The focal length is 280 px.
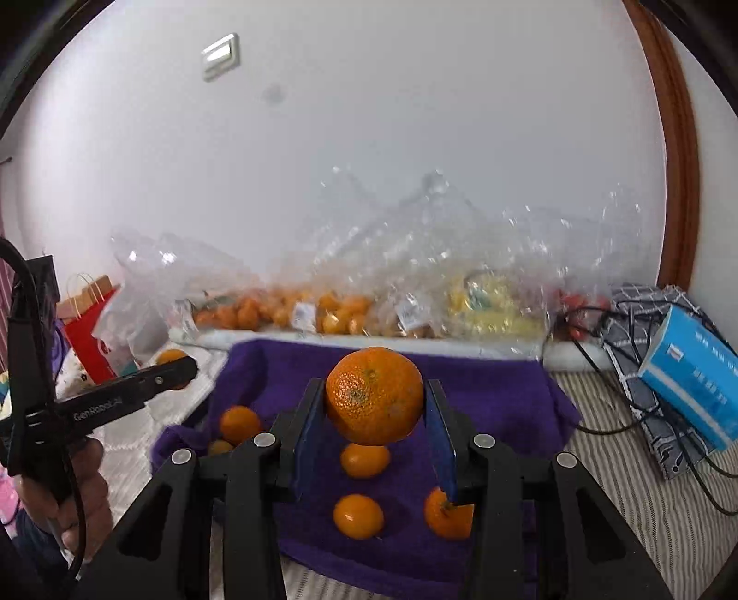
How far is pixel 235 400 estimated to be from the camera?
0.906 feet

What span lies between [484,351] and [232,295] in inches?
16.42

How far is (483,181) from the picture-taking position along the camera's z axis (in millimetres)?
350

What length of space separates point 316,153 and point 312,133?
0.035 m

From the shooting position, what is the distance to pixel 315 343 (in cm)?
32.4

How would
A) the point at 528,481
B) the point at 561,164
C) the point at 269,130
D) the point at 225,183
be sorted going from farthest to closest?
the point at 225,183 → the point at 269,130 → the point at 561,164 → the point at 528,481

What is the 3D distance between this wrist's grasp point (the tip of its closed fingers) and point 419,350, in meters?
0.167

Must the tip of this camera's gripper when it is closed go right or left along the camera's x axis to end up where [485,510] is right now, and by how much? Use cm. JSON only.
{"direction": "right", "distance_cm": 2.4}

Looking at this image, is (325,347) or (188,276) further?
(188,276)

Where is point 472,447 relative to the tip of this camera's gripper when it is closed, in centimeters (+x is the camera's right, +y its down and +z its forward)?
(2.7, 0.2, -5.6)

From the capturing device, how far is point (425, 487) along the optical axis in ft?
0.604

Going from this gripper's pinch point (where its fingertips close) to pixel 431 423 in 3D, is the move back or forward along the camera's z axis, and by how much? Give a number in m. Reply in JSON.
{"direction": "back", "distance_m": 0.032}

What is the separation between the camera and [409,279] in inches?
14.15

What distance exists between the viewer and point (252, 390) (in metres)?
0.298

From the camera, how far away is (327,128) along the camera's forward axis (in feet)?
1.161

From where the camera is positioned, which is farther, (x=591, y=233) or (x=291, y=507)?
(x=591, y=233)

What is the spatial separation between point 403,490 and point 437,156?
0.395 meters

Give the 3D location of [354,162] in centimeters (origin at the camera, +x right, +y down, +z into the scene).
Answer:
(-3.0, -22.2, 37.5)

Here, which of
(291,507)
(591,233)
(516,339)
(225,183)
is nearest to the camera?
(291,507)

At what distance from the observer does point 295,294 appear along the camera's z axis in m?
0.441

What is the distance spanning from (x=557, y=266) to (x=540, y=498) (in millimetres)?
288

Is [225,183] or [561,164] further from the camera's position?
[225,183]

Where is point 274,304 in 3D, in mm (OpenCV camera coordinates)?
(-169, -16, 456)

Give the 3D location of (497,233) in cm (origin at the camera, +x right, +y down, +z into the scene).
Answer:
(14.4, -9.5, 30.3)

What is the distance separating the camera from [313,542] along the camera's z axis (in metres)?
0.151

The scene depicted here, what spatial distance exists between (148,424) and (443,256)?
1.476 ft

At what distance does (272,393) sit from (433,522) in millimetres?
227
